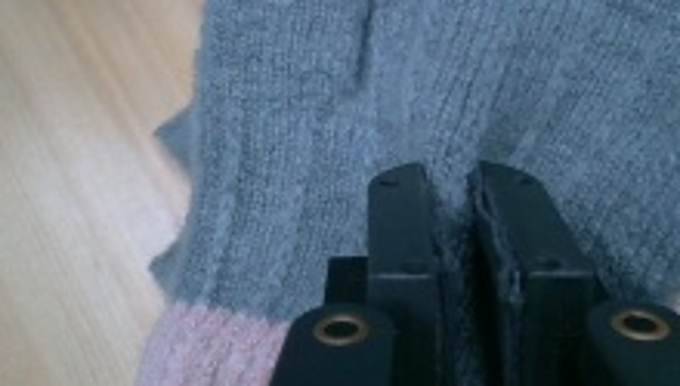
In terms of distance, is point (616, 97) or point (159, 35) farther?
point (159, 35)

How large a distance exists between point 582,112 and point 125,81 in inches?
7.07

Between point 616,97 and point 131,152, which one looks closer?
point 616,97

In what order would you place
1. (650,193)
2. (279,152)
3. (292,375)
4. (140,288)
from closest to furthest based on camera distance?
(292,375), (650,193), (279,152), (140,288)

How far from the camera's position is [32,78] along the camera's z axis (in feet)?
0.846

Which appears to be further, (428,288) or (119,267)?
(119,267)

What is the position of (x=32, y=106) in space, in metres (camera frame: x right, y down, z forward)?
(-0.113, -0.032, 0.255)

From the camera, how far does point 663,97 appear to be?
0.114 m

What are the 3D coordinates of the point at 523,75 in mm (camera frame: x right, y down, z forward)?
(35, -22, 123)

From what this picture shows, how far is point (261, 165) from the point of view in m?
0.142

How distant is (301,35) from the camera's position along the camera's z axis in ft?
0.456

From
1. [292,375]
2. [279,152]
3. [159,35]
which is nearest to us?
[292,375]

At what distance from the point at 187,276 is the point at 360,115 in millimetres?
49

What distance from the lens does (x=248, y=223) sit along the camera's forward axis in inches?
5.54

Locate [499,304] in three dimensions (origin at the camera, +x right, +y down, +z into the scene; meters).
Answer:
(0.019, 0.014, 0.081)

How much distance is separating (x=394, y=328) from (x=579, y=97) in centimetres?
7.2

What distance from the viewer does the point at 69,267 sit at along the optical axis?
0.237 meters

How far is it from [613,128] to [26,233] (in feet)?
0.668

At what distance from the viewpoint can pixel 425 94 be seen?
0.418ft

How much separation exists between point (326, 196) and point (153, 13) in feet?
0.493

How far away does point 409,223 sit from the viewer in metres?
0.089

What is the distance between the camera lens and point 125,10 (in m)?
0.257

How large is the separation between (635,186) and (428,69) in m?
0.044
